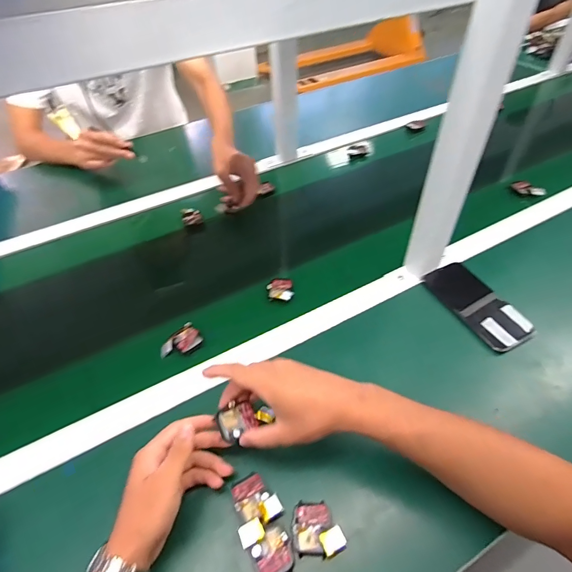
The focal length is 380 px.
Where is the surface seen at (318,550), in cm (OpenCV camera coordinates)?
(3.1, 25.8, 36.9)

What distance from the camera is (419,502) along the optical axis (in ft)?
1.256

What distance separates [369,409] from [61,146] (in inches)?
30.70

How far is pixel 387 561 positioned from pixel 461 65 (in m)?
0.512

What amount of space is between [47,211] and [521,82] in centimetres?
137.0

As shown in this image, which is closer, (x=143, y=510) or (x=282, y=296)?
(x=143, y=510)

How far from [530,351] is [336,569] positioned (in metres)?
0.355

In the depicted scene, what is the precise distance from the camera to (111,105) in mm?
968

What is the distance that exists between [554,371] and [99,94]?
3.594ft

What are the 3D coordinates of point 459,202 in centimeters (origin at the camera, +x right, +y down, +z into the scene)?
(23.0, -11.1, 50.2)

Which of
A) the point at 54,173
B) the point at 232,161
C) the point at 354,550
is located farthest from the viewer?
the point at 54,173

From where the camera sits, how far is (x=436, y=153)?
1.570ft

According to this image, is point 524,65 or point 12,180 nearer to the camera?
point 12,180

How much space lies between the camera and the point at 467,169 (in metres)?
0.469

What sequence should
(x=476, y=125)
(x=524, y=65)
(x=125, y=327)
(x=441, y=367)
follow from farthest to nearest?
(x=524, y=65)
(x=125, y=327)
(x=441, y=367)
(x=476, y=125)

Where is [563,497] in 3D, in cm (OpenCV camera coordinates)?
(22.5, 17.1, 30.7)

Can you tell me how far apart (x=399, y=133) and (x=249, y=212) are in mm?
438

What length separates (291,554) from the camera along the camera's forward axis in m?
0.363

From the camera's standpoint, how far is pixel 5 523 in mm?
379

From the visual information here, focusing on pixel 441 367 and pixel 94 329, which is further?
pixel 94 329

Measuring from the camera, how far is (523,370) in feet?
1.610

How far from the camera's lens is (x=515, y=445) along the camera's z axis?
1.104ft

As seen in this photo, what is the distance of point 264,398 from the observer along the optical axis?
36.3 cm
